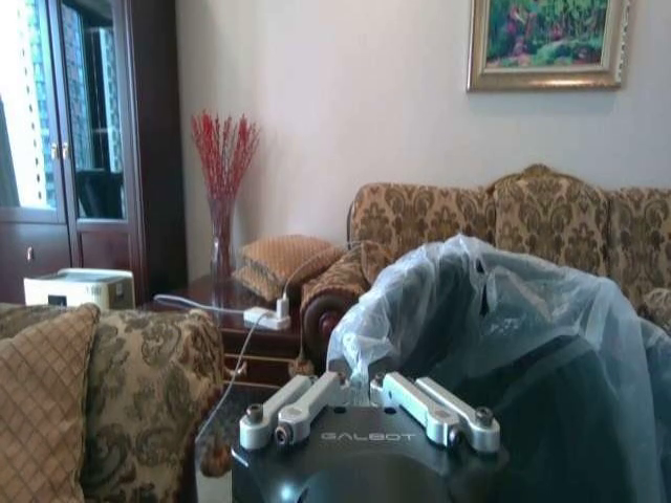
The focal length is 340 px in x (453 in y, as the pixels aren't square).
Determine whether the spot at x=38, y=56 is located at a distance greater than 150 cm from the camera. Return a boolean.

true

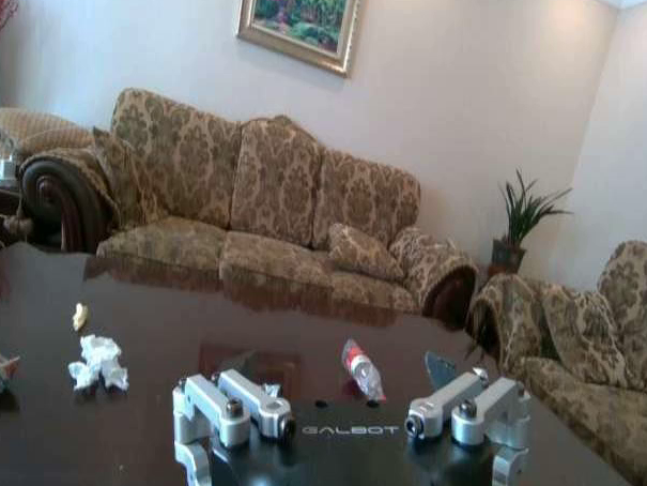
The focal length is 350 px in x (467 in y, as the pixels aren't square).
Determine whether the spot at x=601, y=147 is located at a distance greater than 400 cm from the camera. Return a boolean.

false

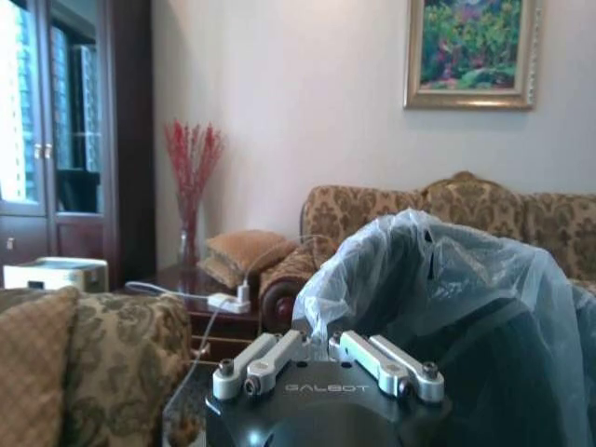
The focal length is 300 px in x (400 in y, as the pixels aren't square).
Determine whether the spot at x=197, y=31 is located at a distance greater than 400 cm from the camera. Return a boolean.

false

